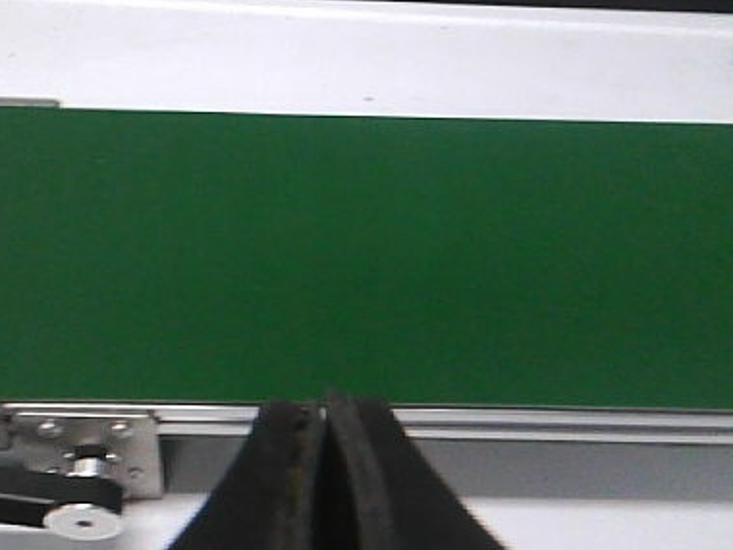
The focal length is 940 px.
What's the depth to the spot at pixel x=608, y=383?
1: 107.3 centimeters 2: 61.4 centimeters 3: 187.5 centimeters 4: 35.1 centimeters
4
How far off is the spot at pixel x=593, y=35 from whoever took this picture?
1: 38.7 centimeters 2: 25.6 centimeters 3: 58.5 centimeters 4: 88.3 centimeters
3
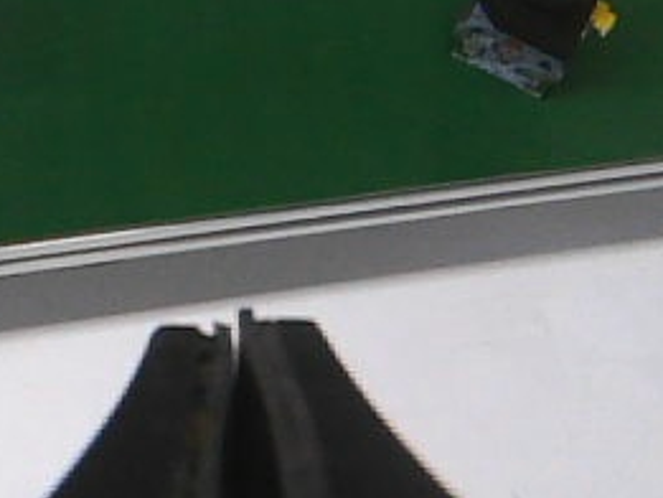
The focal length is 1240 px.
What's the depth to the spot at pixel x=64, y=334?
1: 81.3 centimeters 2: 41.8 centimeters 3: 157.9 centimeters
2
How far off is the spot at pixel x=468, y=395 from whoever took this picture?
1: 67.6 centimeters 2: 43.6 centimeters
2
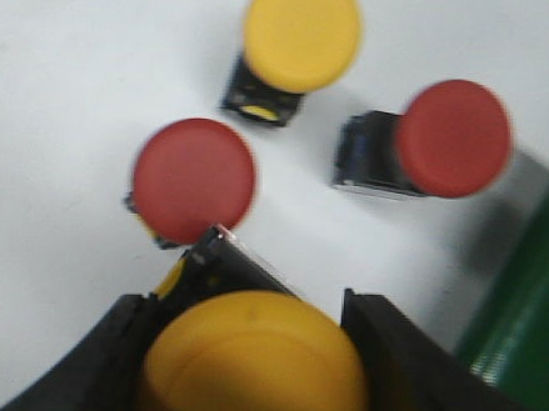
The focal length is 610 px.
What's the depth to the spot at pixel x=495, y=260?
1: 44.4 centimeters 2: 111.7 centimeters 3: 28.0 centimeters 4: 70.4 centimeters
3
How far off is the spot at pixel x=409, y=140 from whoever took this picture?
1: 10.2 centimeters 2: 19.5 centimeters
2
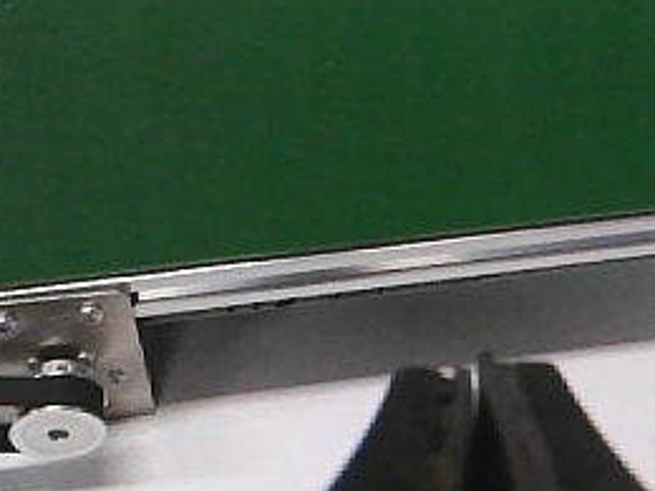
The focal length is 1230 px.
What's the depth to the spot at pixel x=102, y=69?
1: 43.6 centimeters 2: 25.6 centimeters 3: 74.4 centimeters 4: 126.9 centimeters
1
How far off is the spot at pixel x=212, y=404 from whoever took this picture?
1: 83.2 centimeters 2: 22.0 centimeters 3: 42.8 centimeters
3
